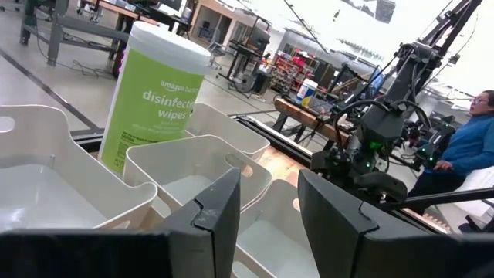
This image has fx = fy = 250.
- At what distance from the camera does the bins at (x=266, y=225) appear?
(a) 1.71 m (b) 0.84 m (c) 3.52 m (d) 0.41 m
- (d)
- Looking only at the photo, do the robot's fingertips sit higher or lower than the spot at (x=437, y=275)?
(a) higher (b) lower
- (a)
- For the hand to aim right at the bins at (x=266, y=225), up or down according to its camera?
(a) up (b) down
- (b)
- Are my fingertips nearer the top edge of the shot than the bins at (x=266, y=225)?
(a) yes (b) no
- (a)
